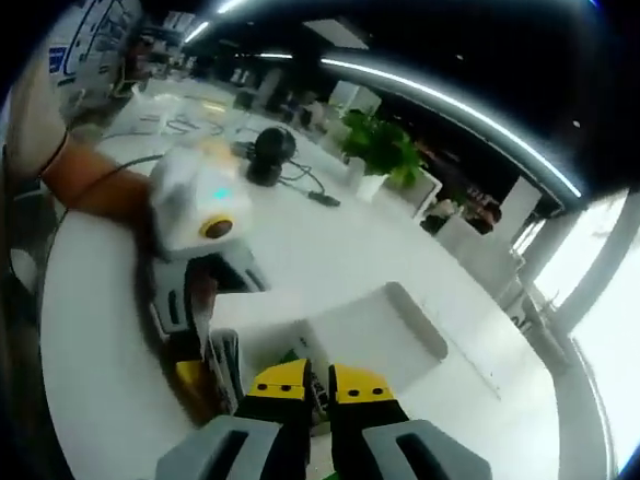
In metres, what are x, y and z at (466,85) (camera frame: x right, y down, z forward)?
(2.002, -2.203, 2.209)

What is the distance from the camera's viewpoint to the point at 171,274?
0.514 feet

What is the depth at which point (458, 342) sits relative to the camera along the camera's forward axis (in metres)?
0.382

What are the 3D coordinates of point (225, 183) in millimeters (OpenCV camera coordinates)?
(-71, -43, 161)

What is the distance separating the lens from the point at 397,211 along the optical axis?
1.020 meters

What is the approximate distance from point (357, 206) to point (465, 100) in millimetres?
3375

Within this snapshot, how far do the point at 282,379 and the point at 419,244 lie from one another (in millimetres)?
787

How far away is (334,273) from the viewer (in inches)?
14.76

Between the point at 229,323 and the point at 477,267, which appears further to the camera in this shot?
the point at 477,267

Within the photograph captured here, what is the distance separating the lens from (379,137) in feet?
2.265

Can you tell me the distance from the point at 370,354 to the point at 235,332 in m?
0.094

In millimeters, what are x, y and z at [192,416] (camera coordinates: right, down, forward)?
(-102, 134, 119)

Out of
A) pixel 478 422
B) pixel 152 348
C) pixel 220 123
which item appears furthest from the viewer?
pixel 220 123

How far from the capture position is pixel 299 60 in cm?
377.4

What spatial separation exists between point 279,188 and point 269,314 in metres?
0.444

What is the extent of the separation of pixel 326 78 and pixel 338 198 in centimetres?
473.6

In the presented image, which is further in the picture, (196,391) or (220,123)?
(220,123)

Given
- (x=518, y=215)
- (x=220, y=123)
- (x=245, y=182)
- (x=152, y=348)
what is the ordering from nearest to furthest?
(x=152, y=348), (x=245, y=182), (x=220, y=123), (x=518, y=215)

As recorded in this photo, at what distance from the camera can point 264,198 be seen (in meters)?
0.472

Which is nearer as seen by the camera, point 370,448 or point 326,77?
point 370,448

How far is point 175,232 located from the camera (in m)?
0.141

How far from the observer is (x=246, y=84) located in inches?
154.59

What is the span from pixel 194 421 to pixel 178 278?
0.117m
